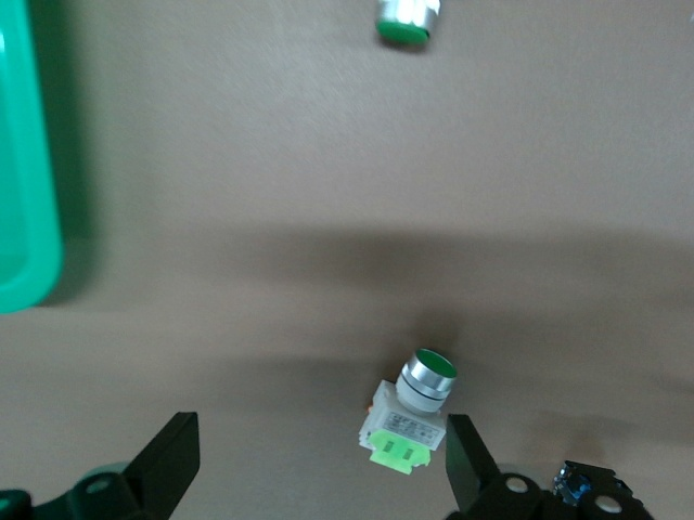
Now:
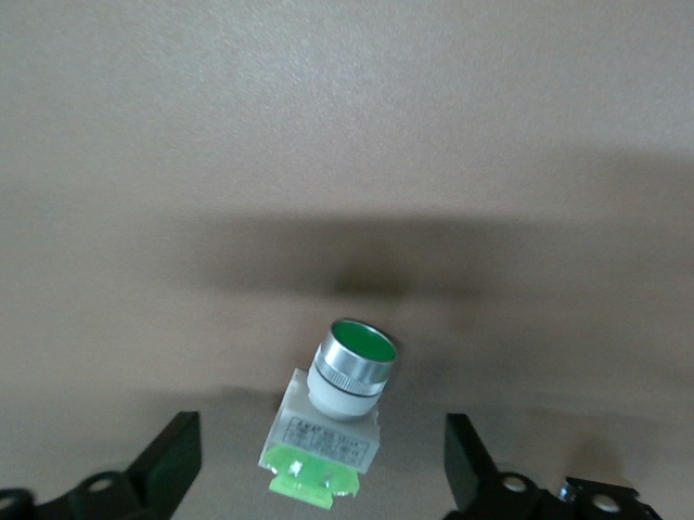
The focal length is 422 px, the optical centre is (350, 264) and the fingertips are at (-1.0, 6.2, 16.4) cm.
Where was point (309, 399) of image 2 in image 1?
[398, 400]
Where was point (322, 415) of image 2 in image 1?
[408, 411]
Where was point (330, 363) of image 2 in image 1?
[415, 376]
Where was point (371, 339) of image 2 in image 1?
[438, 361]
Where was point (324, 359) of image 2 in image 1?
[411, 373]
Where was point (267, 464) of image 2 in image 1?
[369, 444]
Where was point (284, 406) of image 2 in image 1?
[384, 404]
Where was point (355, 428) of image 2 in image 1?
[429, 420]
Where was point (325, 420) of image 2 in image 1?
[411, 415]
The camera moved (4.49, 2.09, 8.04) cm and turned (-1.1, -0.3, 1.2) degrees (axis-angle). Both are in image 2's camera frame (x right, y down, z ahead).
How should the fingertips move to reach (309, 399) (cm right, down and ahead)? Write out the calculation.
In image 1: (398, 400)
Lens distortion: small
Corrected for the turn = (398, 400) rotated by (1.1, 0.3, -1.2) degrees = (403, 390)
Disparity in x = 403 − 309 = 94 px
Pixels from centre = 403 − 350 = 53 px
Depth = (focal length × move right − pixels from centre × move ahead) ÷ disparity = (422 × 4.49 − 53 × 8.04) ÷ 94 = (1894.78 − 426.12) ÷ 94 = 1468.66 ÷ 94 = 15.6 cm
Right of the camera = (x − centre x) × depth ÷ focal length = (309 − 350) × 15.6 ÷ 422 = -1.5 cm
Down from the camera = (y − centre y) × depth ÷ focal length = (399 − 264) × 15.6 ÷ 422 = 5.0 cm
From the fingertips = (right, down, depth) − fingertips = (-1.5, 5.0, 15.6) − (-1.0, 6.2, 16.4) = (-0.5, -1.2, -0.8) cm
Between the fingers? maybe
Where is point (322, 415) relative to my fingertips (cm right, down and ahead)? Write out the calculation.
In image 1: (408, 411)
Lens distortion: small
Corrected for the turn = (408, 411) rotated by (1.1, 0.3, -1.2) degrees = (413, 401)
Disparity in x = 413 − 322 = 91 px
Pixels from centre = 413 − 350 = 63 px
Depth = (focal length × move right − pixels from centre × move ahead) ÷ disparity = (422 × 4.49 − 63 × 8.04) ÷ 91 = (1894.78 − 506.52) ÷ 91 = 1388.26 ÷ 91 = 15.3 cm
Right of the camera = (x − centre x) × depth ÷ focal length = (322 − 350) × 15.3 ÷ 422 = -1.0 cm
Down from the camera = (y − centre y) × depth ÷ focal length = (415 − 264) × 15.3 ÷ 422 = 5.5 cm
From the fingertips = (right, down, depth) − fingertips = (-1.0, 5.5, 15.3) − (-1.0, 6.2, 16.4) = (0.0, -0.7, -1.1) cm
Between the fingers? yes
